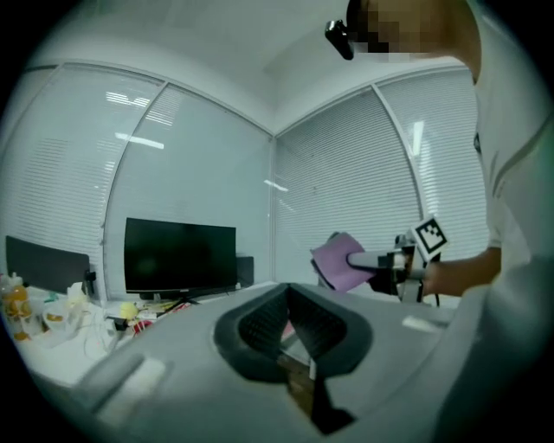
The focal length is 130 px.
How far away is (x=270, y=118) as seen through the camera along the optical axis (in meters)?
1.504

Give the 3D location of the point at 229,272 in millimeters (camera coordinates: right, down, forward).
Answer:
(-345, 351, 802)

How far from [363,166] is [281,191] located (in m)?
0.779

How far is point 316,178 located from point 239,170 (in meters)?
0.709

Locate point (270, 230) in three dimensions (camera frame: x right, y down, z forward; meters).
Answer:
(-0.114, 0.104, 1.331)

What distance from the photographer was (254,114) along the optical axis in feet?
4.301

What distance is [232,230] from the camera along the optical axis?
33.87 inches

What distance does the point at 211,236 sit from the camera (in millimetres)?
761

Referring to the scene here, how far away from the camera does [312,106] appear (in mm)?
1135

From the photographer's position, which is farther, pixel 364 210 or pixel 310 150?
pixel 310 150

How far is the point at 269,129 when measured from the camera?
57.71 inches

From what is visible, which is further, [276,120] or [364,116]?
[276,120]

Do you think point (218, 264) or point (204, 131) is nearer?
point (218, 264)

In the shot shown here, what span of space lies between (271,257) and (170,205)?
3.225 feet

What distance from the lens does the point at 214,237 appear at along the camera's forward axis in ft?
2.525

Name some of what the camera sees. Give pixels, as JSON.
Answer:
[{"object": "cloth", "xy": [333, 262]}]

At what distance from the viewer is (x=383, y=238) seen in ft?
2.282

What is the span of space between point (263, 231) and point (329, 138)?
1075mm
